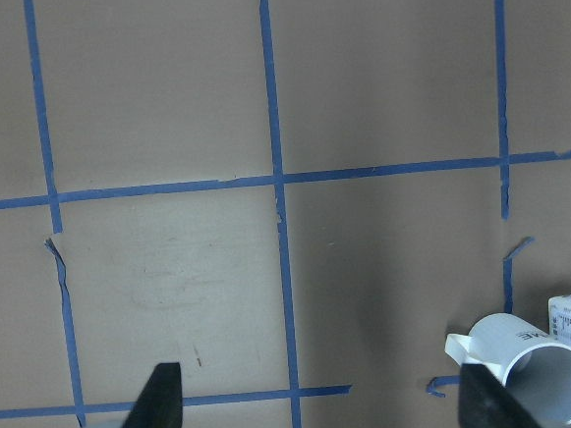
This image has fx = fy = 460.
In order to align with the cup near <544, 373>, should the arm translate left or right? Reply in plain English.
With respect to the fingers, the cup near <544, 373> is located on the right.
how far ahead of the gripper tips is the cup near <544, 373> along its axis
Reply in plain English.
The approach-axis offset between the TCP and the cup near <544, 373> is 29.1 centimetres.
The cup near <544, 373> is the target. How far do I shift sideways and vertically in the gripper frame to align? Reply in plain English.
The in-plane displacement from the gripper axis to the cup near <544, 373> amounts to 25.3 centimetres right and 14.2 centimetres down.
